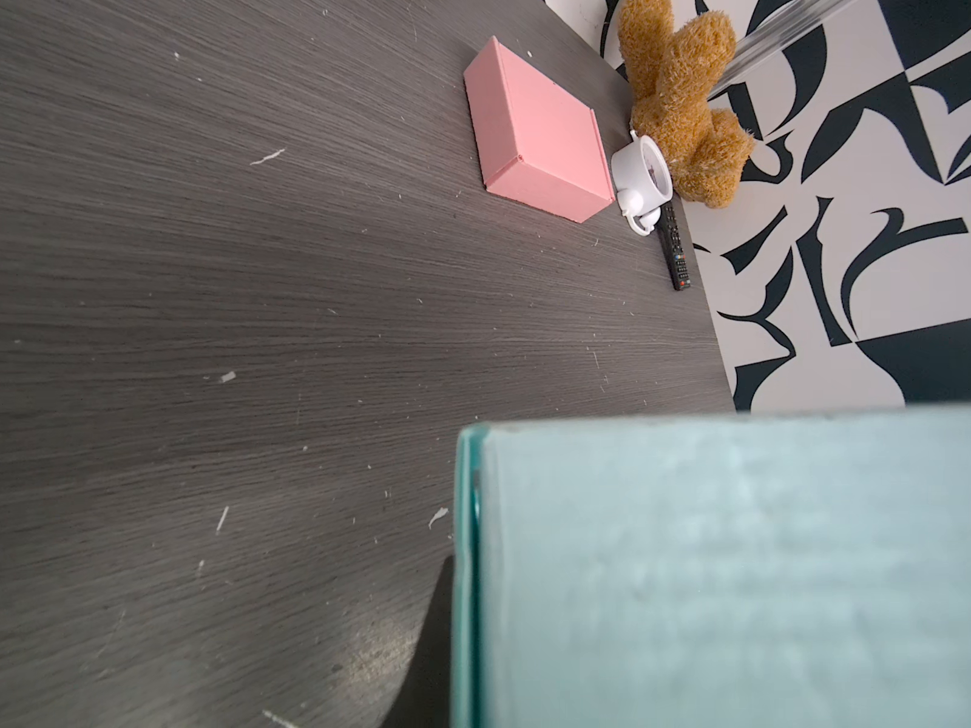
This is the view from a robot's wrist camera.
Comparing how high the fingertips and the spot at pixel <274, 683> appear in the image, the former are higher.
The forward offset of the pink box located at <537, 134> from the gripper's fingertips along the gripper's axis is 321 mm.
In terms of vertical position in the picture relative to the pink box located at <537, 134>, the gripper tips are further down.
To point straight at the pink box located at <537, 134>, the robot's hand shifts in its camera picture up.
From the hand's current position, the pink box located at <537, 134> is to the right.
